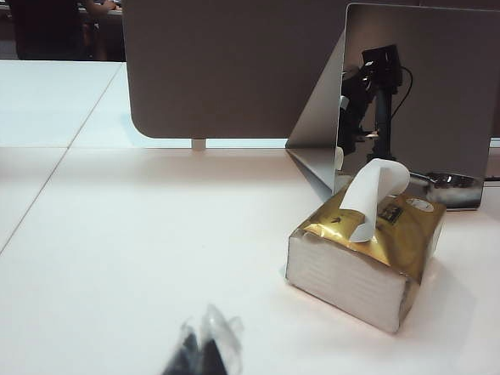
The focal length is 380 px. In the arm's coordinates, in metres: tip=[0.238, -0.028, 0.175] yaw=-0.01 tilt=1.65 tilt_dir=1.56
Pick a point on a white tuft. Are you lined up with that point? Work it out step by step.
White tuft: at (371, 194)
Where the gripper would land if lowered straight down: below the image
Offset right in the image ≈ 0.114 m
Offset up in the image ≈ 0.206 m
Image right, in the arm's axes = (cos(yaw), sin(yaw)) = (cos(-0.01), sin(-0.01)) = (1.000, -0.010)
Image up, in the arm's axes = (-sin(yaw), cos(yaw)) = (0.010, 1.000)
Move = offset right × image right + offset up × image up = 0.114 × (1.000, -0.010) + 0.206 × (0.010, 1.000) = (0.116, 0.205) m
New position = tip + move = (0.238, -0.028) + (0.116, 0.205) = (0.354, 0.177) m
Length of the move = √(0.116² + 0.205²) = 0.236 m
Lined up (within 0.02 m)? 0.236 ≥ 0.02, so no
